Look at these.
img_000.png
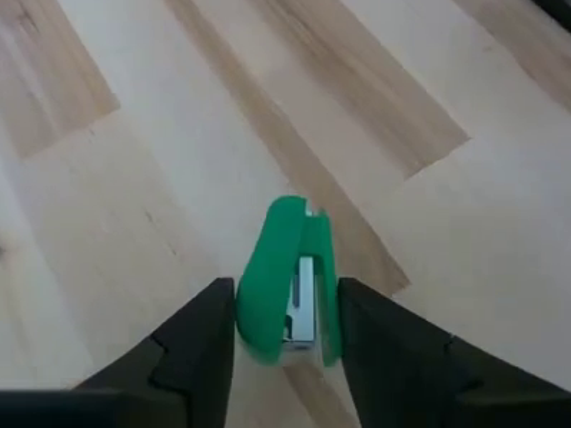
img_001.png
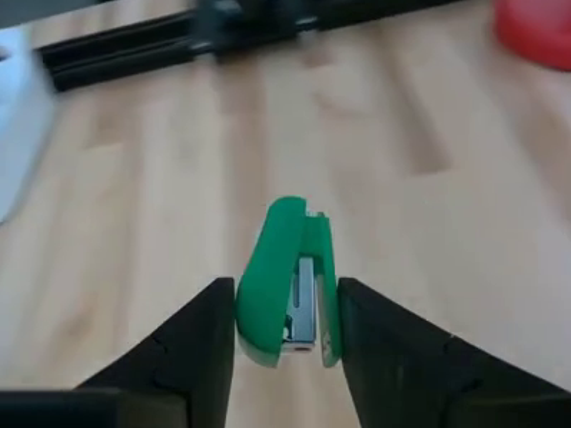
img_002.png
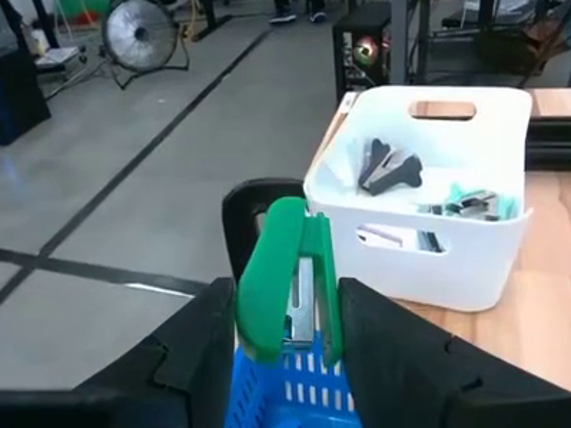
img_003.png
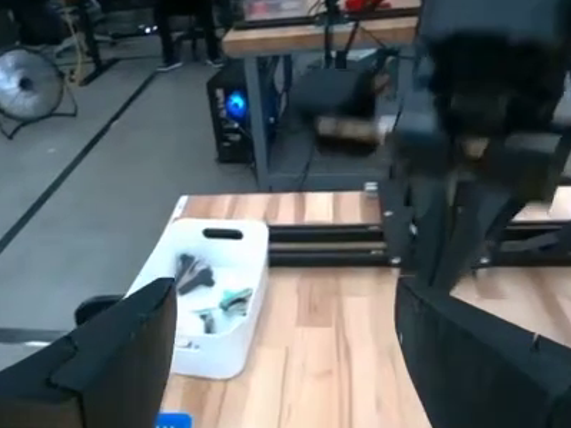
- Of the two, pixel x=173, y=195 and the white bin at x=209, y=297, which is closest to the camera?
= white bin at x=209, y=297
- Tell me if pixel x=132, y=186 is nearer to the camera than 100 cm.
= no
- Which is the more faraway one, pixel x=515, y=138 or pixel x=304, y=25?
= pixel x=304, y=25
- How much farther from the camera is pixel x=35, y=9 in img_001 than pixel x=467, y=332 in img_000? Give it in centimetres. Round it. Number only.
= 244
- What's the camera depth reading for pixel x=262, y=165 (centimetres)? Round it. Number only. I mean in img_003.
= 199
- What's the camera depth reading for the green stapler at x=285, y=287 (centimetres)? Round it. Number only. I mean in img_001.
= 10
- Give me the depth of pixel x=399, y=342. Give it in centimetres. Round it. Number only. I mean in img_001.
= 7
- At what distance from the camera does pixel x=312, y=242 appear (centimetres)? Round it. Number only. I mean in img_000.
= 11
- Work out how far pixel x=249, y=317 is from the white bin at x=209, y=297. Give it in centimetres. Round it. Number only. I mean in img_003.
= 11
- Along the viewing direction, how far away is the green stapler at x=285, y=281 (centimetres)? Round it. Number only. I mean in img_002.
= 10
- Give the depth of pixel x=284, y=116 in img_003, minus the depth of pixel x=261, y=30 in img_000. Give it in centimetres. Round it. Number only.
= 243
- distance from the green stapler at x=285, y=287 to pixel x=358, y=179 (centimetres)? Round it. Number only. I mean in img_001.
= 26
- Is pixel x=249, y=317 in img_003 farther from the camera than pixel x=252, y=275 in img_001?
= yes
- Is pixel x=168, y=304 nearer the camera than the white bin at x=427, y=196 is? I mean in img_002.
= no
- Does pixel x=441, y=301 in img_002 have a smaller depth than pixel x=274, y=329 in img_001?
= no
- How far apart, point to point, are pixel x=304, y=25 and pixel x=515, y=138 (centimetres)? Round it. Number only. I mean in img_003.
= 169
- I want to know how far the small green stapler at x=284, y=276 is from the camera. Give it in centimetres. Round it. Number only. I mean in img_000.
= 10
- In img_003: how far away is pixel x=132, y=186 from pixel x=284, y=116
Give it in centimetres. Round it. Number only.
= 93
